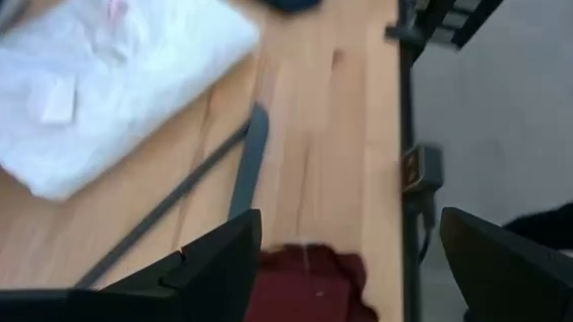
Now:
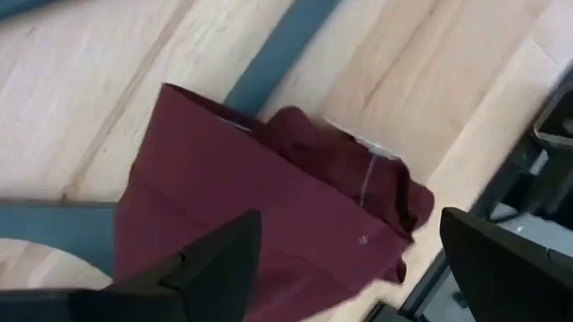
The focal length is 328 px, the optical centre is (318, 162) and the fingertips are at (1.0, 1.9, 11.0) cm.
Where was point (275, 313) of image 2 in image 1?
out of view
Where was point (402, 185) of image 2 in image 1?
[334, 258]
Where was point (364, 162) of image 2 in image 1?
[301, 253]
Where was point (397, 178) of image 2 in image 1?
[328, 255]
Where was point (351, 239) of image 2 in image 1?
[313, 296]
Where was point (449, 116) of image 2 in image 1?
[348, 205]
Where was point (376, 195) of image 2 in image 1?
[318, 268]
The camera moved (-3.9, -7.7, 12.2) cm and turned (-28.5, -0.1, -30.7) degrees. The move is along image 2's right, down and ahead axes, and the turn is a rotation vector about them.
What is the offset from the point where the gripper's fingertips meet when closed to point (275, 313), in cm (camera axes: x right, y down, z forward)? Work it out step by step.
Match in image 1: out of view, so can't triangulate
Depth by eye ≈ 15.8 cm
Right of the camera = (x - centre x) * depth / focal length = (275 - 318) * 15.8 / 328 = -2.1 cm
Down from the camera = (y - centre y) * depth / focal length = (313 - 162) * 15.8 / 328 = 7.3 cm
Offset = (right, down, depth) - fingertips = (-2.1, 7.3, 15.8) - (1.0, 1.9, 11.0) = (-3.1, 5.4, 4.8) cm
If I closed now, would that point be between the fingertips? no
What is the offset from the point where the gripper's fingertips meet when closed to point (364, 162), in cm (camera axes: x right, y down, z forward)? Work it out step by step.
Match in image 1: (301, 253)
Lens distortion: small
With the camera's turn undone = (301, 253) rotated by (28.5, 0.1, 30.7) degrees = (301, 73)
Disparity in y = 73 - 162 = -89 px
Pixels from centre = 73 - 162 = -89 px
Depth = (focal length * move down - pixels from centre * move ahead) / disparity = (328 * (-7.7) - (-89) * 12.2) / (-89) = (-2525.6 - (-1085.8)) / (-89) = -1439.8 / (-89) = 16.2 cm
Right of the camera = (x - centre x) * depth / focal length = (364 - 318) * 16.2 / 328 = 2.3 cm
Down from the camera = (y - centre y) * depth / focal length = (162 - 162) * 16.2 / 328 = 0.0 cm
Offset = (right, down, depth) - fingertips = (2.3, 0.0, 16.2) - (1.0, 1.9, 11.0) = (1.3, -1.9, 5.2) cm
If I closed now, would that point be between the fingertips? no
